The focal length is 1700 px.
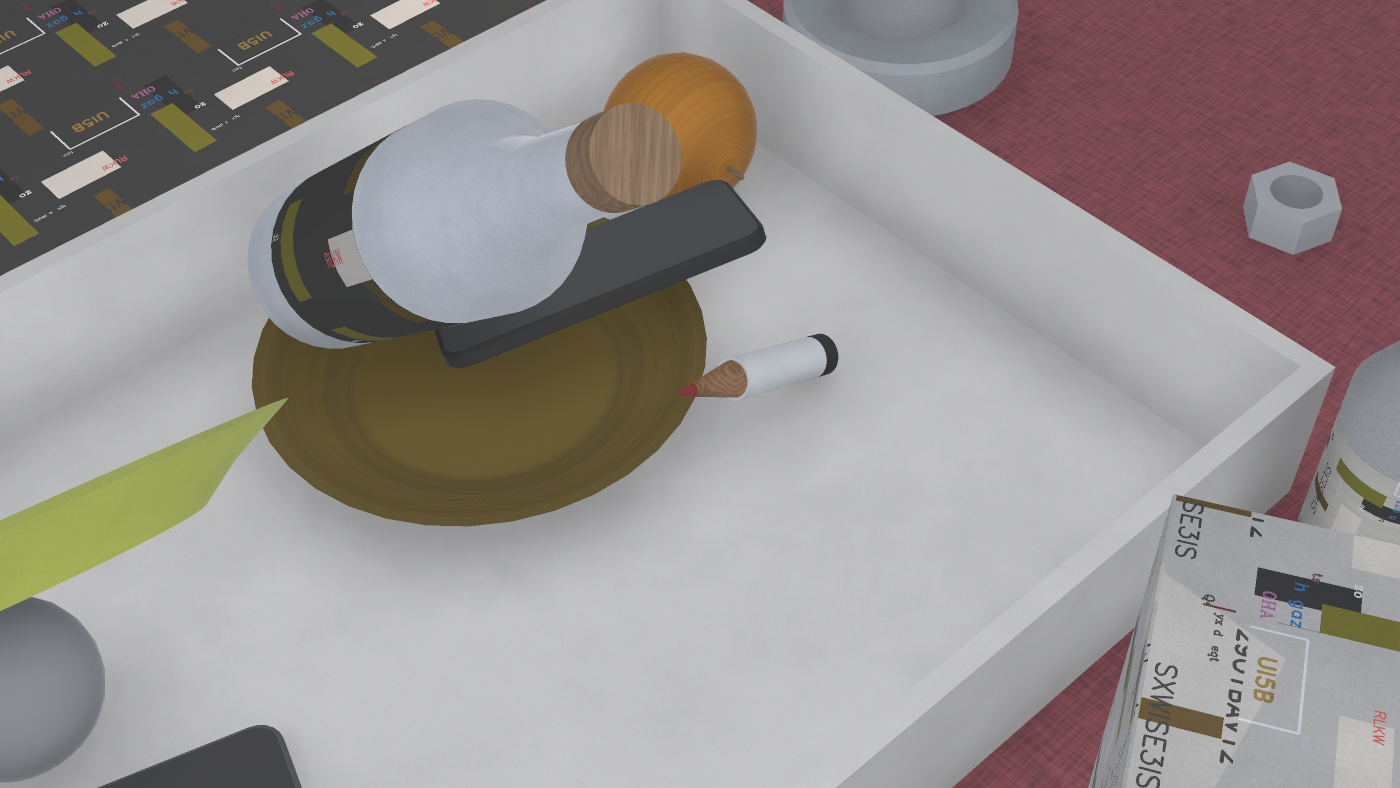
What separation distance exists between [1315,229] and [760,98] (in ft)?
0.89

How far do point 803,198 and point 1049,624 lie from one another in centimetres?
30.9

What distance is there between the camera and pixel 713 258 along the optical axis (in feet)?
2.38

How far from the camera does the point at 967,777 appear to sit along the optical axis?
62.1 centimetres

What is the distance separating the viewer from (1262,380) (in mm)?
674

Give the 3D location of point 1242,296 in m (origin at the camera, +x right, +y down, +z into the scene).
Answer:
(0.251, -0.045, 0.787)

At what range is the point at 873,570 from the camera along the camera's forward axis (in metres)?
0.68

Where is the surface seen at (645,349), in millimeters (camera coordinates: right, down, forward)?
(-24, -20, 752)

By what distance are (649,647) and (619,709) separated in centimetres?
3.0

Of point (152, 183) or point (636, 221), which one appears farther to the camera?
point (152, 183)

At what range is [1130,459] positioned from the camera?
718 mm

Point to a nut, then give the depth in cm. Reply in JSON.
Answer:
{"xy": [1292, 208], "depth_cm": 79.7}

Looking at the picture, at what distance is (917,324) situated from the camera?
0.78 meters

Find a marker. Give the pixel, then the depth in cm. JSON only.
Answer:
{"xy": [767, 369], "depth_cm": 71.2}

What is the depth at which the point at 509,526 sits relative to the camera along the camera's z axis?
2.298 ft

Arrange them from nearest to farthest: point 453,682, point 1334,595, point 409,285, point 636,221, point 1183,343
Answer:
point 1334,595 < point 409,285 < point 453,682 < point 1183,343 < point 636,221

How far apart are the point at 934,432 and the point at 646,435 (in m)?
0.12

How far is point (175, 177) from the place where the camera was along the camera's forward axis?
5.950 ft

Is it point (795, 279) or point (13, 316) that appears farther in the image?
point (795, 279)
